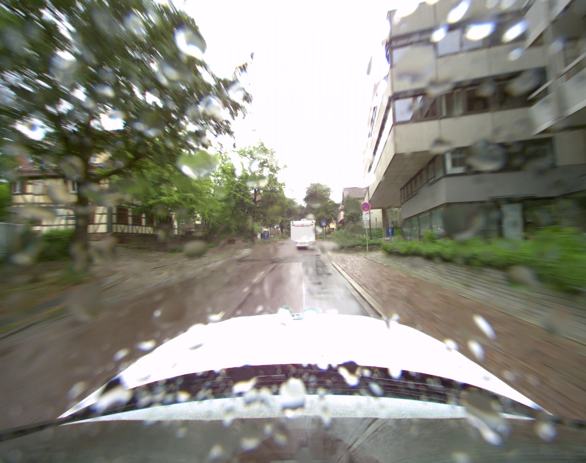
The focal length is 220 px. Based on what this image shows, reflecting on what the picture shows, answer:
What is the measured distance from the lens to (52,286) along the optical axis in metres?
5.50

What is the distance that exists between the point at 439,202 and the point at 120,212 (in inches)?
928

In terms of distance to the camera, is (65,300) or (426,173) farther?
(426,173)

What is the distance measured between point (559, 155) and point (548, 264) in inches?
492

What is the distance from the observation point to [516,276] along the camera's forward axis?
3951mm

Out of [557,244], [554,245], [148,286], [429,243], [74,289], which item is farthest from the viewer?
[429,243]

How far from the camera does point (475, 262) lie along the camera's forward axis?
525cm

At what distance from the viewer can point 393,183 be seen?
1971 centimetres

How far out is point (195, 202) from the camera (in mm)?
18415

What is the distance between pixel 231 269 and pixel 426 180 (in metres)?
13.8

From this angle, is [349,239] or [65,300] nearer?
[65,300]

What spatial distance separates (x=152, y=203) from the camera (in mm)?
14416

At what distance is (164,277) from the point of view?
26.9 feet

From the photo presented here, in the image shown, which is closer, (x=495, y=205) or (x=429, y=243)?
(x=429, y=243)

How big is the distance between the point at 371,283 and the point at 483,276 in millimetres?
2463

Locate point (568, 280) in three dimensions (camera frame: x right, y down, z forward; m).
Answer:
(4.04, 0.74, 3.27)

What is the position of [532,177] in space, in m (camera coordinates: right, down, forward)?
(12.08, -2.68, 11.24)

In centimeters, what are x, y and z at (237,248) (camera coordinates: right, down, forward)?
(-623, 190, 2309)

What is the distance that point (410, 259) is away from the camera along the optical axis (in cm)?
837

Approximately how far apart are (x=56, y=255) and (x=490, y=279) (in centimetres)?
1589

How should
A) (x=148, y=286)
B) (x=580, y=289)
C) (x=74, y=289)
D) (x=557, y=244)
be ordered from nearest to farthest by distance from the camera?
1. (x=580, y=289)
2. (x=557, y=244)
3. (x=74, y=289)
4. (x=148, y=286)

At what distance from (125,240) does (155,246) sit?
3386 millimetres

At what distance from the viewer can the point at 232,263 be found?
1188cm
